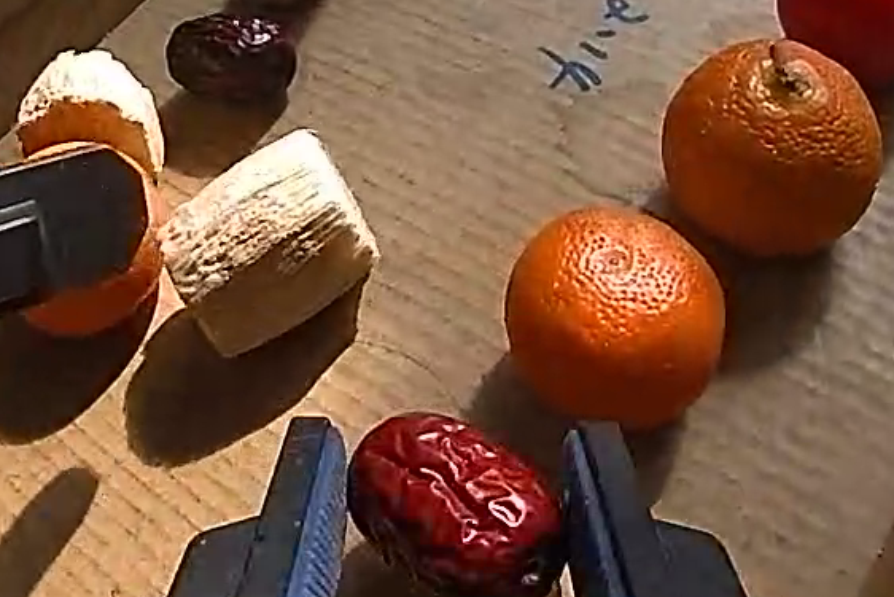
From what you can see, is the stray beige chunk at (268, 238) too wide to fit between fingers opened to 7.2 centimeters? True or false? false
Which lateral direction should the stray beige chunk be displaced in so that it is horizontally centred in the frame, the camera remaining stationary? right
